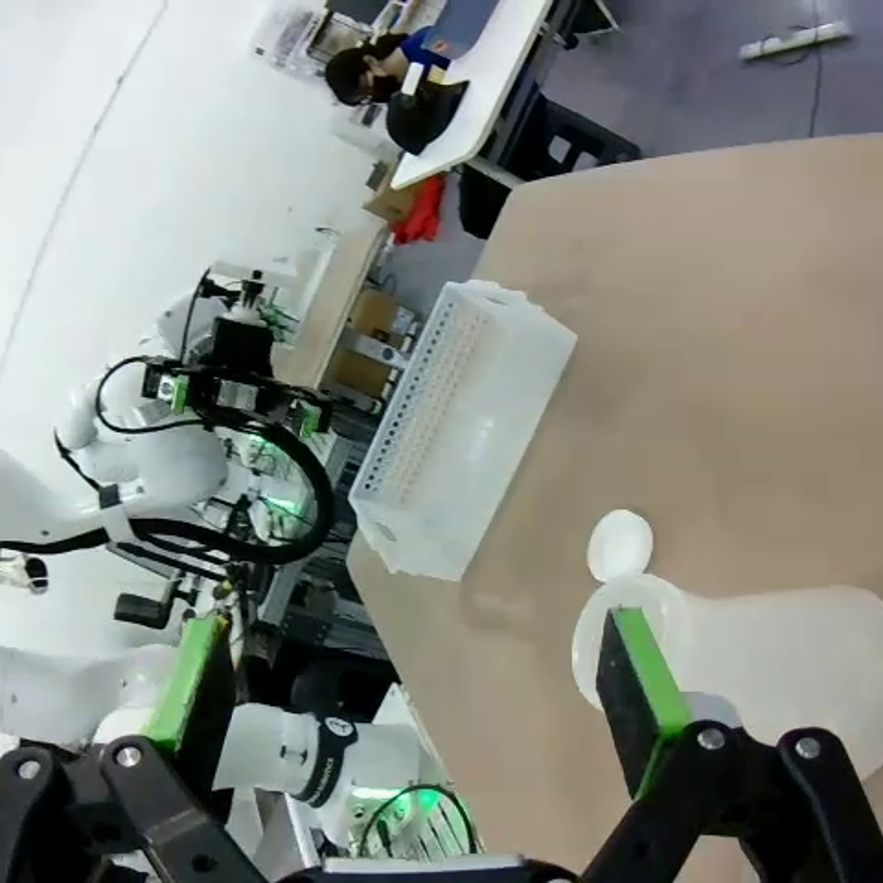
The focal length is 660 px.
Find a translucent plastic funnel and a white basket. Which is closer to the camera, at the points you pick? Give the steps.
Translucent plastic funnel: pixel (806, 657), depth ≈ 20.6 cm
White basket: pixel (488, 403), depth ≈ 59.8 cm
Compare the depths: 20.6 < 59.8
Closer to the camera: translucent plastic funnel
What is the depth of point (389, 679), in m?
2.290
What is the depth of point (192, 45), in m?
3.591
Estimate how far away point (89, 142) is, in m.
3.539
